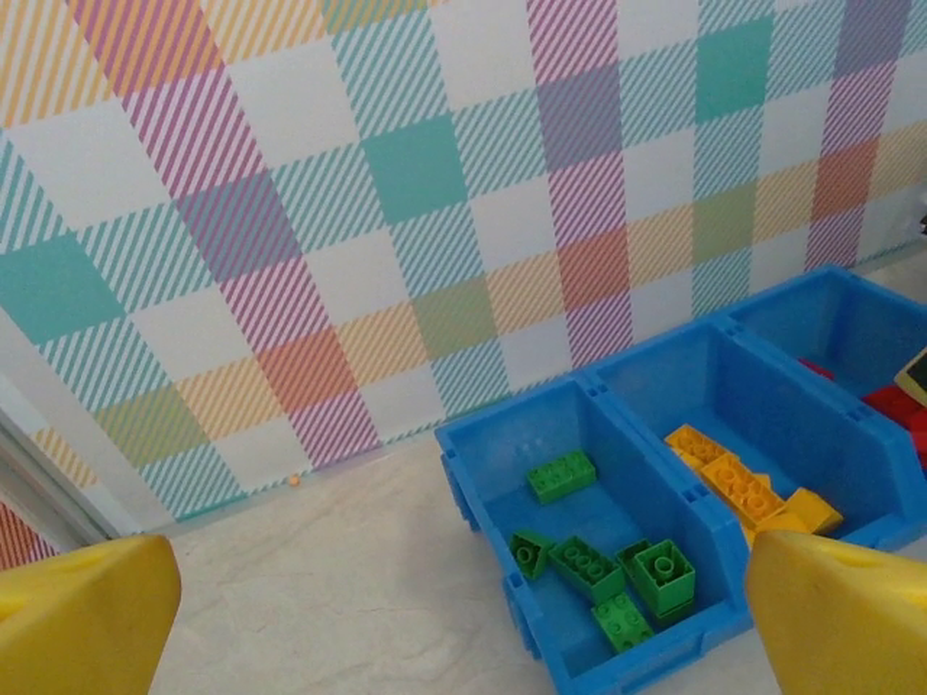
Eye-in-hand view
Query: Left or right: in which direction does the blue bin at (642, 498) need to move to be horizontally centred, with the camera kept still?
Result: left
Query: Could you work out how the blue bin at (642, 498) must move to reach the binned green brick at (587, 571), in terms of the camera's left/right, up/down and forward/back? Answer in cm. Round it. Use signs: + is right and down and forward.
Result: [-5, 6, -1]
